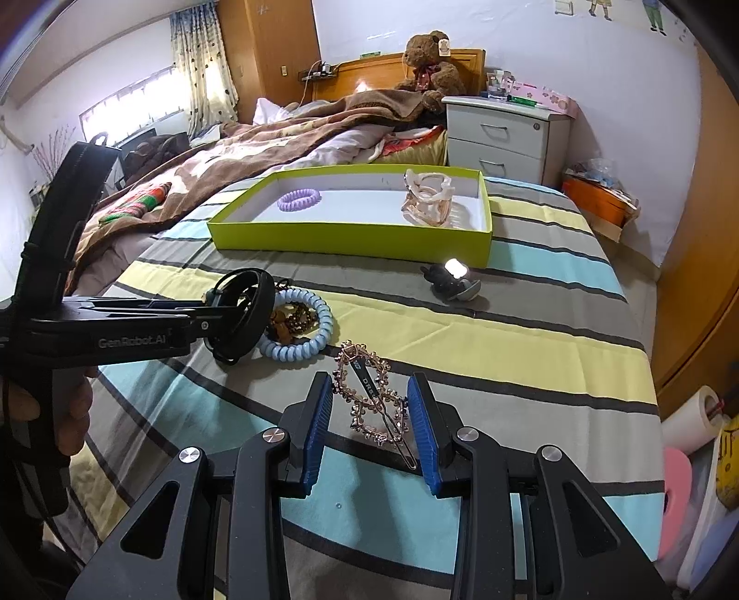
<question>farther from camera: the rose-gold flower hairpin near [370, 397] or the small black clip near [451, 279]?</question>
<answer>the small black clip</answer>
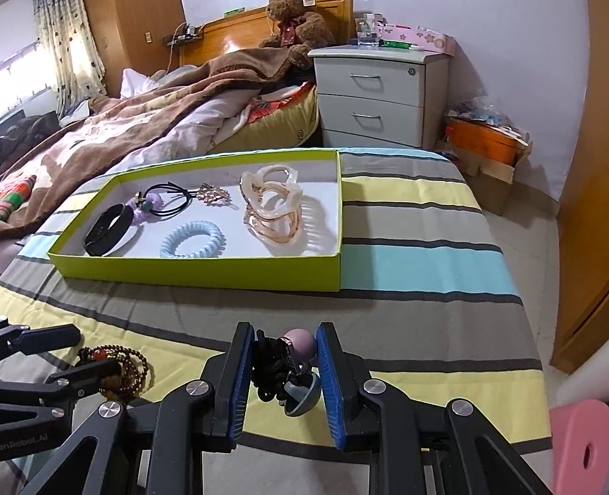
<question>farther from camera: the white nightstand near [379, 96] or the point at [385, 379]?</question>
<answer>the white nightstand near [379, 96]</answer>
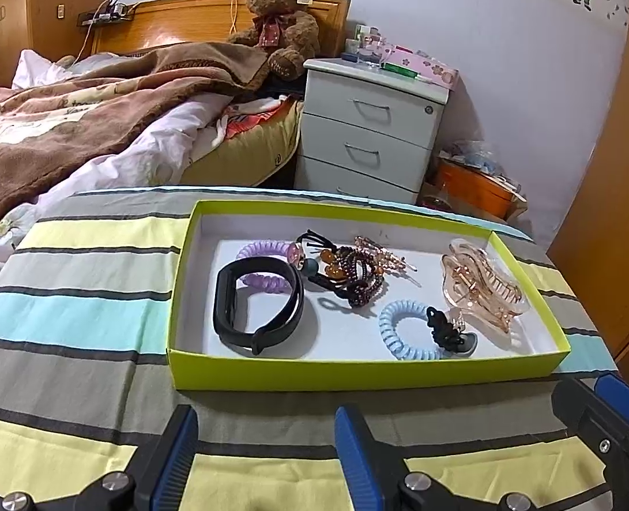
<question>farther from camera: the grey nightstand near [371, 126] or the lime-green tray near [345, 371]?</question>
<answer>the grey nightstand</answer>
